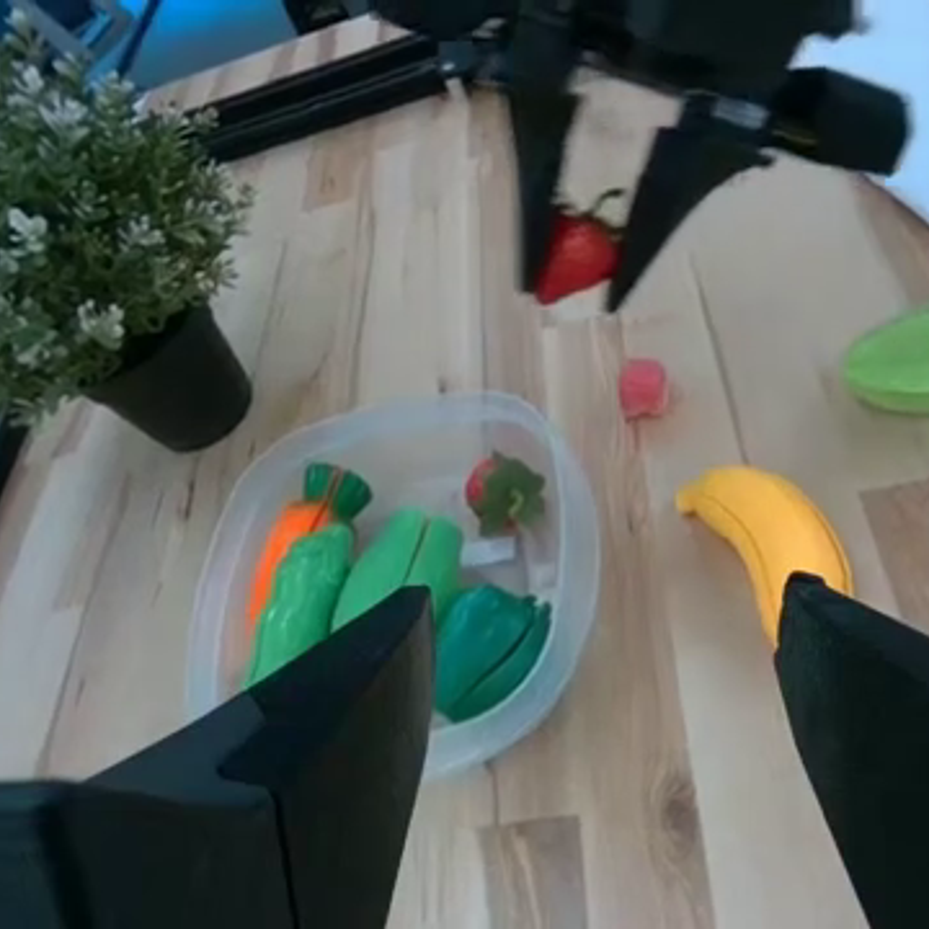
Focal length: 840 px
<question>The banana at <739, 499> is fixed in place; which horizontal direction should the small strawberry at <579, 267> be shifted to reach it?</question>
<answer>right</answer>
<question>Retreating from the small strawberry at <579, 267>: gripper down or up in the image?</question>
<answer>down</answer>
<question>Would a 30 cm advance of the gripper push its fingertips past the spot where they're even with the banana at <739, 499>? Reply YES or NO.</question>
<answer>YES.</answer>
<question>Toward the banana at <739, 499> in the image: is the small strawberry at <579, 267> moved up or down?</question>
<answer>down</answer>
